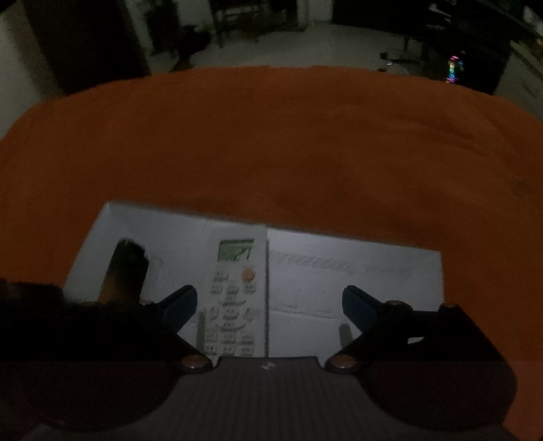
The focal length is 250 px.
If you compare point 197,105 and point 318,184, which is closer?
point 318,184

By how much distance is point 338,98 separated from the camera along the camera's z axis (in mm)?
359

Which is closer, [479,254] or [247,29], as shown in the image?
[479,254]

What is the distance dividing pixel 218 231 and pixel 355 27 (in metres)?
2.91

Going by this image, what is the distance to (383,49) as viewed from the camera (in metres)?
1.56

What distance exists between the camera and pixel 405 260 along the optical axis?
190 mm

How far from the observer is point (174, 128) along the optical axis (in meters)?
0.36

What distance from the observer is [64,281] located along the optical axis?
24.2 cm

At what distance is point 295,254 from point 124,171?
293mm

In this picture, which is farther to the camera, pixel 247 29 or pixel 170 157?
pixel 247 29

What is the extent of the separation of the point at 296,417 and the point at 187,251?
194mm

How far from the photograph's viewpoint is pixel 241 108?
0.37 meters

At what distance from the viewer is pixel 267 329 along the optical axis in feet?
0.56

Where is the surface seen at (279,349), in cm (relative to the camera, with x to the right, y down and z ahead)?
(0.5, 8.4, 16.6)

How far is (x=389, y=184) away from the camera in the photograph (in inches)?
10.41

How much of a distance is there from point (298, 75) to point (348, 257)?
1.247 feet

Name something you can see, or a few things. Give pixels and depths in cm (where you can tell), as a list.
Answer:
- tube [126, 271]
- coloured light [452, 66]: 71.8 cm
- white remote control [234, 295]: 17.5 cm

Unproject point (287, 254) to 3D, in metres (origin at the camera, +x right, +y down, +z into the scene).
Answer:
(0.012, 0.019, 0.204)
